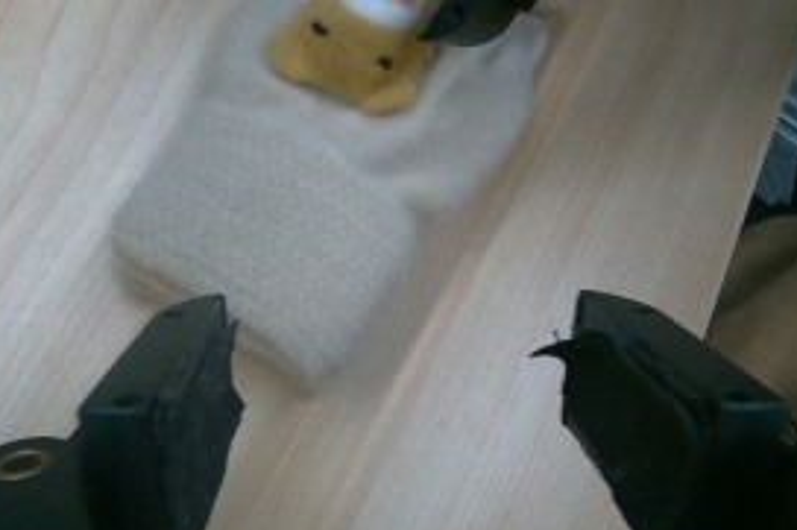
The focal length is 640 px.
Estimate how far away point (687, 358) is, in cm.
8.3
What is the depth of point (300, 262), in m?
0.16
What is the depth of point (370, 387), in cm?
19.7
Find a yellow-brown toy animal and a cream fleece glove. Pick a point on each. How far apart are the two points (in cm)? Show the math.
Yellow-brown toy animal: pixel (347, 51), depth ≈ 16.2 cm
Cream fleece glove: pixel (291, 194), depth ≈ 16.1 cm
Difference in the image plane ≈ 4.0 cm
Depth difference = 16.2 - 16.1 = 0.1 cm
Total distance = √(difference in the image plane² + depth difference²) = √(4.0² + 0.1²) = 4.0 cm
